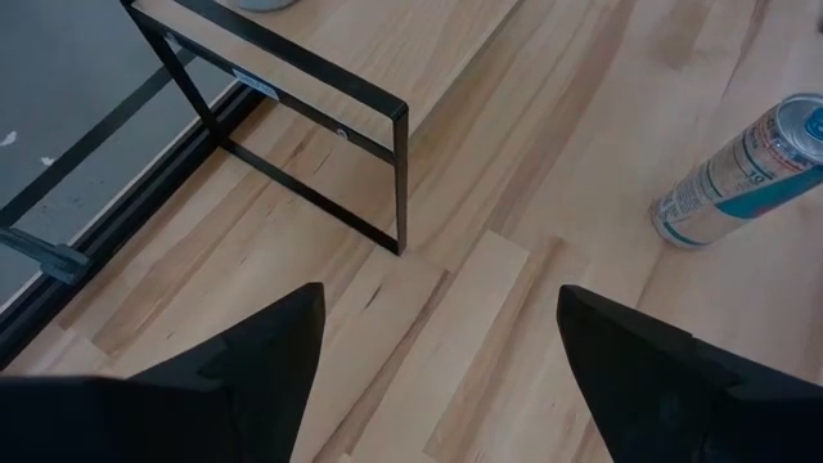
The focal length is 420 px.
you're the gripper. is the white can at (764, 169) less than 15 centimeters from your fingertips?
no

